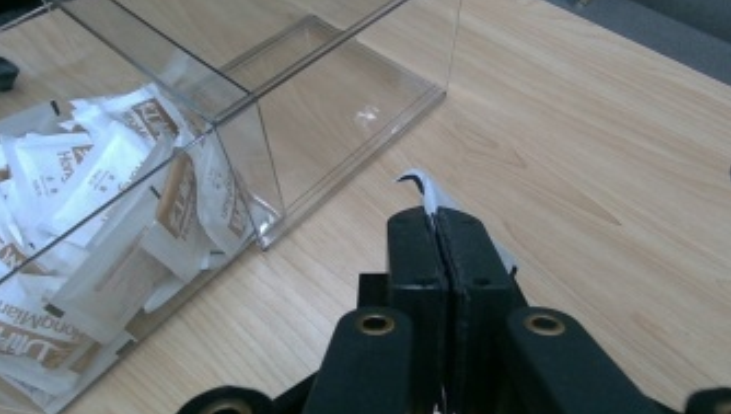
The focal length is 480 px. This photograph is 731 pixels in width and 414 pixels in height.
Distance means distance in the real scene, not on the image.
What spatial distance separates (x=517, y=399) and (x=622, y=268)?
0.825 ft

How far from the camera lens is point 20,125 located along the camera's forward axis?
0.938ft

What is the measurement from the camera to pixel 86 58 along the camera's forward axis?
307 millimetres

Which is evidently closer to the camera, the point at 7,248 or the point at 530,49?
the point at 7,248

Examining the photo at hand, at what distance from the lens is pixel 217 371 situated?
25.2 centimetres

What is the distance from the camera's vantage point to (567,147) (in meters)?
0.34

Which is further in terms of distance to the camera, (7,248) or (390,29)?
(390,29)

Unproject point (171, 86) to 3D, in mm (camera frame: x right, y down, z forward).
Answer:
(-86, -54, 217)

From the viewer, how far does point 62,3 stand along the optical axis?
25.7 centimetres

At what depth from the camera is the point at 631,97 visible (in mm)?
366

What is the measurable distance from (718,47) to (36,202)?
1.69 meters

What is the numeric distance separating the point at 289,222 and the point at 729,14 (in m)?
1.74

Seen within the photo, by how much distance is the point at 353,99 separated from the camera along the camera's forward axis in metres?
0.27

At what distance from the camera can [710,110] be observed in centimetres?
35.6

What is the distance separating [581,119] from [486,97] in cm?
7.3

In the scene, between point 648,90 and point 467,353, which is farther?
point 648,90

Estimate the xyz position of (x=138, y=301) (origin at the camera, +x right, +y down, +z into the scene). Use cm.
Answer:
(-11.3, 4.7, 24.2)

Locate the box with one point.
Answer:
(254, 86)
